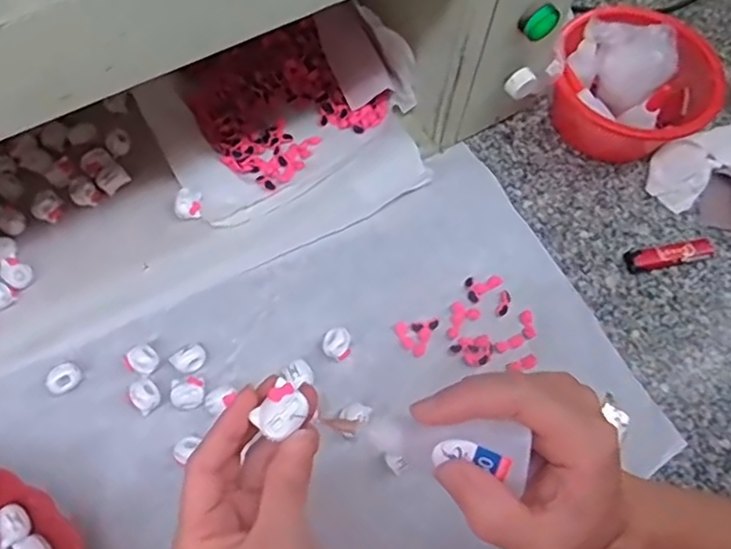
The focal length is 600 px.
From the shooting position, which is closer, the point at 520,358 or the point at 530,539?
the point at 530,539

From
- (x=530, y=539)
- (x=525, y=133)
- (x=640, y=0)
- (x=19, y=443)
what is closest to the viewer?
(x=530, y=539)

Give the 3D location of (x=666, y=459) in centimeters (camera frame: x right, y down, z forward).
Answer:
(23.2, 14.3, 48.0)

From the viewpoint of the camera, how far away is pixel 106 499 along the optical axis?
43.5 centimetres

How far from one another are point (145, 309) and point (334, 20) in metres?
0.316

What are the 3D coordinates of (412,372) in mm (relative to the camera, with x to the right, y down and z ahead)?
(38, 80, 497)

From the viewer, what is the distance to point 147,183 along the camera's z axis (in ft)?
1.736

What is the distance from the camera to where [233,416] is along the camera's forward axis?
0.280 meters

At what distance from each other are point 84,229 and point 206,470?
32.2 cm

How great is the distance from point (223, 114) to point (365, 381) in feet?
0.918

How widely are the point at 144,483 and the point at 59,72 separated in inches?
11.57

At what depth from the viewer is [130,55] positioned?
0.983ft

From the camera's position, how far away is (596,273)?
546 mm

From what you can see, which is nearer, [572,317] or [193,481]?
[193,481]

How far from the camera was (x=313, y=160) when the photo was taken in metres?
0.555

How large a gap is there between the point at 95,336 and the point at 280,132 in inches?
9.65

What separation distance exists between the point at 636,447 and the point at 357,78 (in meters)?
0.395

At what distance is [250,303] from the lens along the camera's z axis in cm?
51.3

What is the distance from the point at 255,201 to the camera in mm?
529

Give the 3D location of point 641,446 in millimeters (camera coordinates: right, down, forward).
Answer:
(216, 135, 485)

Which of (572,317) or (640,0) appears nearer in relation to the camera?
(572,317)

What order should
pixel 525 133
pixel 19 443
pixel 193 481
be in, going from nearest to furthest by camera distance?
pixel 193 481
pixel 19 443
pixel 525 133

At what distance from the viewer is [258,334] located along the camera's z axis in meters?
0.504
